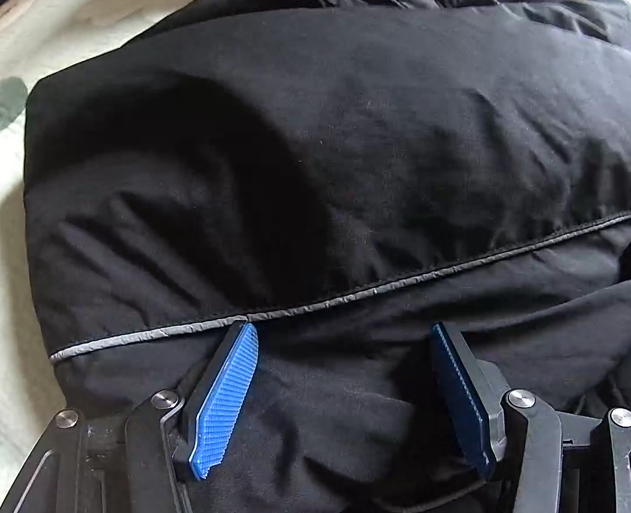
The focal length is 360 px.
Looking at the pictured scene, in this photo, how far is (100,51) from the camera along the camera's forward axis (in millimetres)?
210

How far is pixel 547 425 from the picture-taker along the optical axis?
60 millimetres

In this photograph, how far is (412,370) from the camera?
0.368 feet

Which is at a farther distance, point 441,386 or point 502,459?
point 441,386

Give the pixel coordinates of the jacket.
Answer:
(355, 140)

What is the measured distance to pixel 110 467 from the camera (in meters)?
0.06

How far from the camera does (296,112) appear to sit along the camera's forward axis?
114mm

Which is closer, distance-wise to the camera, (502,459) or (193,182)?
(502,459)

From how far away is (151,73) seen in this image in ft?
0.39

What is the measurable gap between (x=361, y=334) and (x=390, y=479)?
0.166ft

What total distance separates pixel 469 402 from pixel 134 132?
144 millimetres

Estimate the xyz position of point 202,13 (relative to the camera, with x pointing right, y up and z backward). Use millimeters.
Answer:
(-70, 139, -167)

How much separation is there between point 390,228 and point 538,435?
0.08m

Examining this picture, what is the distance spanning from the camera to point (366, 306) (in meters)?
0.12

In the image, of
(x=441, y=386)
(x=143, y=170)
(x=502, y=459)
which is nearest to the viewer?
(x=502, y=459)

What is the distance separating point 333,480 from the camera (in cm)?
9.8

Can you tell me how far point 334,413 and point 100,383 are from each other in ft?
0.27

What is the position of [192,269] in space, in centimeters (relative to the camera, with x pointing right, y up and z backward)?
(-4.3, -0.5, -12.1)
